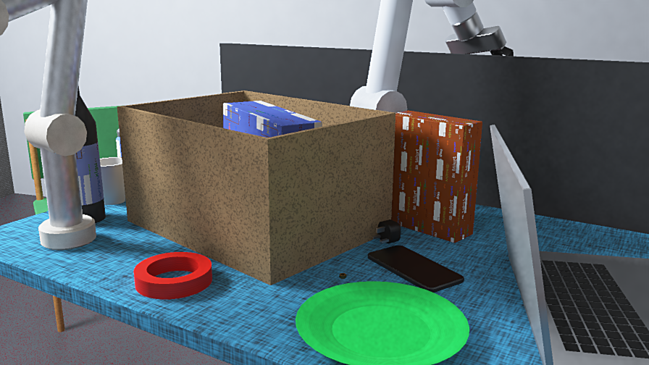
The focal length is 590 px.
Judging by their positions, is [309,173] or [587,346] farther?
[309,173]

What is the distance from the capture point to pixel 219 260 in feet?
3.098

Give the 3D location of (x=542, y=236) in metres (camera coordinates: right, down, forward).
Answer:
(0.393, 0.098, 1.064)

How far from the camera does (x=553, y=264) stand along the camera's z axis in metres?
0.915

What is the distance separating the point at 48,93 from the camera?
0.940 meters

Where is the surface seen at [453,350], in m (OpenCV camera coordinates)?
(0.148, 0.193, 0.676)

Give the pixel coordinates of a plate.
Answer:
[382, 324]

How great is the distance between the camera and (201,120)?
1.196m

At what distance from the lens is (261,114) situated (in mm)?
984

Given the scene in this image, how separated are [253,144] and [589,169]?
0.705 meters

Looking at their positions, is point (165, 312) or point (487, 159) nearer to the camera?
point (165, 312)

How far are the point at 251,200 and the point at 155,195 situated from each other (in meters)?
0.262

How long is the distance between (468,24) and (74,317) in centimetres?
209.3

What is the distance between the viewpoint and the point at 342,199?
3.133 feet

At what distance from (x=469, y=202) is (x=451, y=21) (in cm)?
45.3

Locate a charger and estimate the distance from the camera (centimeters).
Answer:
(387, 232), 101.7 centimeters

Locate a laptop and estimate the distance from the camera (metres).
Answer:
(574, 284), 0.848 metres

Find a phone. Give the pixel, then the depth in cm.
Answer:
(416, 268), 90.9 cm

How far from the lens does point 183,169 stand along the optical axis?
0.959 metres

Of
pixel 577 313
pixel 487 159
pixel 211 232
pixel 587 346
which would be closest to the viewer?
pixel 587 346

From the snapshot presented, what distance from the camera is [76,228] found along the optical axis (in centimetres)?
98.8
